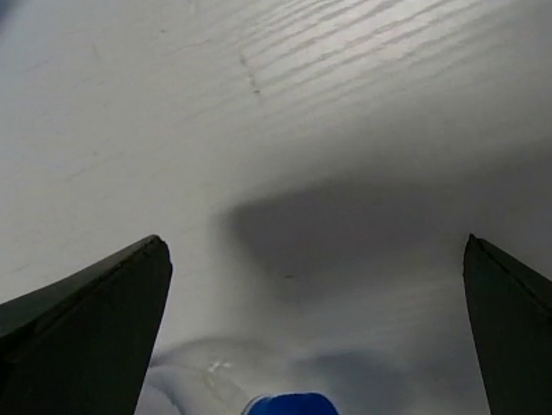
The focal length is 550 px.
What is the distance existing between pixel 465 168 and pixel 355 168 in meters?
0.030

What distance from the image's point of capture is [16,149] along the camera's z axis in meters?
0.197

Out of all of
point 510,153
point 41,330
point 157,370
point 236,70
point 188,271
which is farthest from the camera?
point 157,370

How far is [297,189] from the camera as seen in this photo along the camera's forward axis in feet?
0.518

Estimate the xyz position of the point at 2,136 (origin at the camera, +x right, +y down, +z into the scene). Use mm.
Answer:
(-93, -24, 197)

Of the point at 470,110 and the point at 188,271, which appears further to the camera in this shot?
the point at 188,271

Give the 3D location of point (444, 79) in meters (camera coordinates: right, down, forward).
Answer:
(0.042, -0.032, 0.131)

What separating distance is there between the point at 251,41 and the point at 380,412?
11.8 centimetres

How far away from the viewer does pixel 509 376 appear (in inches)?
4.23

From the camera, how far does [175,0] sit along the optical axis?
0.154 metres

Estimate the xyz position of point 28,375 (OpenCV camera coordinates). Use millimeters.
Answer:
(-38, 26, 89)

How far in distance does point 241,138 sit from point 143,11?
4.5cm

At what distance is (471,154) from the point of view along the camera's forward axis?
0.441 ft

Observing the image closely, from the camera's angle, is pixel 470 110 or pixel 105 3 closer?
pixel 470 110

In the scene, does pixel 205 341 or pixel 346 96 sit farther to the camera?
pixel 205 341

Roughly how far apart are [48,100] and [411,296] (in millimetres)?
130

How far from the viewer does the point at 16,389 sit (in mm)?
86

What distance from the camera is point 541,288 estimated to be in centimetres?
10.1

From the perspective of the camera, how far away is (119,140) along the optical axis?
0.584ft

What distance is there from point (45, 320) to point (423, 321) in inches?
3.97

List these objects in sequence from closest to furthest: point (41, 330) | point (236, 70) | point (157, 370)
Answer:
point (41, 330) → point (236, 70) → point (157, 370)

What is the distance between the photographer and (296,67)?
0.146 metres

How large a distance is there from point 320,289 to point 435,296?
0.113 ft
